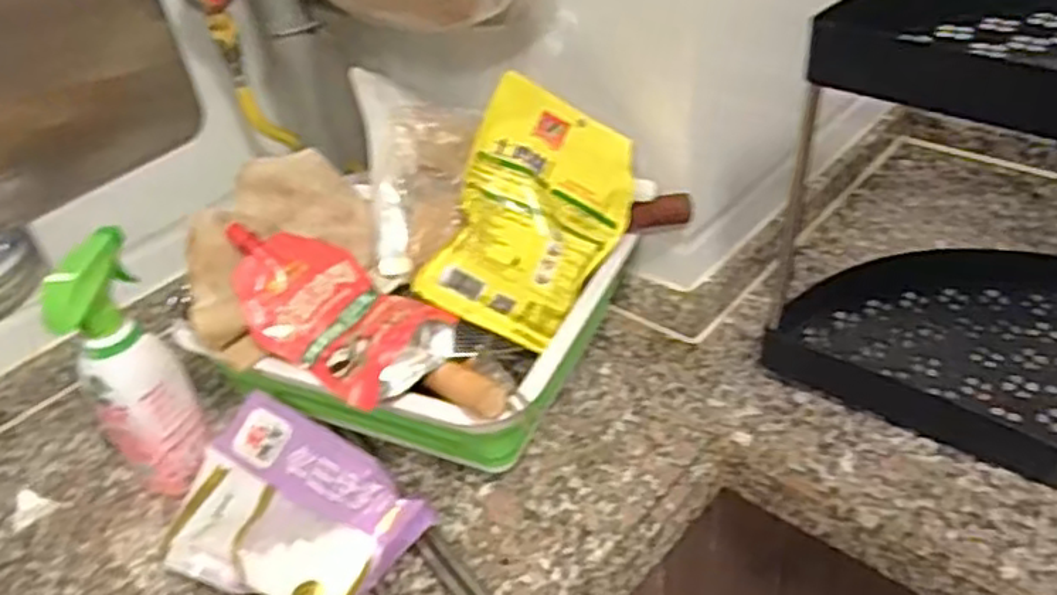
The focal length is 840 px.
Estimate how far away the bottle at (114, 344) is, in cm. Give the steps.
Endpoints: (71, 249), (185, 493)
Actual span ≈ 22.4 cm
Apparent span = √((185 − 71)² + (493 − 249)²) = 269 px
Depth = focal length × actual span / apparent span = 840 × 22.4 / 269 = 69.9 cm
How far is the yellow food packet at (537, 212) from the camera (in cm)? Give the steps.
Endpoints: (578, 109), (470, 323)
Actual span ≈ 20.2 cm
Apparent span = √((578 − 470)² + (323 − 109)²) = 240 px
Depth = focal length × actual span / apparent span = 840 × 20.2 / 240 = 70.7 cm
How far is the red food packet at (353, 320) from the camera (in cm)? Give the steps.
Endpoints: (225, 229), (412, 346)
Actual span ≈ 17.7 cm
Apparent span = √((412 − 225)² + (346 − 229)²) = 221 px
Depth = focal length × actual span / apparent span = 840 × 17.7 / 221 = 67.3 cm
